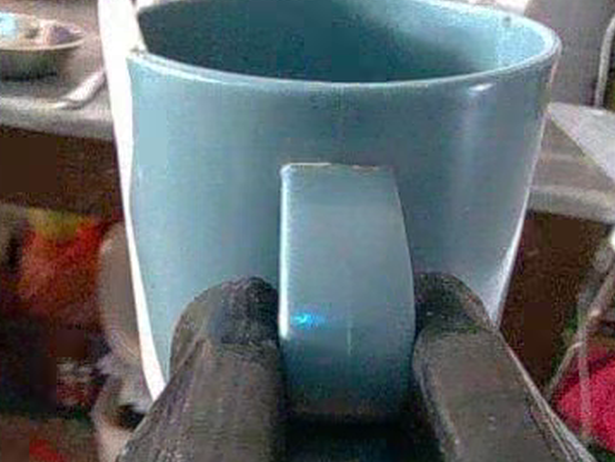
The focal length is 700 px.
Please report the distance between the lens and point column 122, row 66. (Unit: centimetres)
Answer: Approximately 10.7 cm.
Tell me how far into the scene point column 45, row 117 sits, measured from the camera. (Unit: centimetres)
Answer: Point column 45, row 117 sits about 48.8 cm away.
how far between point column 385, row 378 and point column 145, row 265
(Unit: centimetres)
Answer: My estimate is 6.1 cm.
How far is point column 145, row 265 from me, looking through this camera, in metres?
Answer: I'd say 0.121 m.
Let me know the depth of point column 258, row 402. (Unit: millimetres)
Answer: That's 65 mm.
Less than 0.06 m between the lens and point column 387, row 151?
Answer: No.
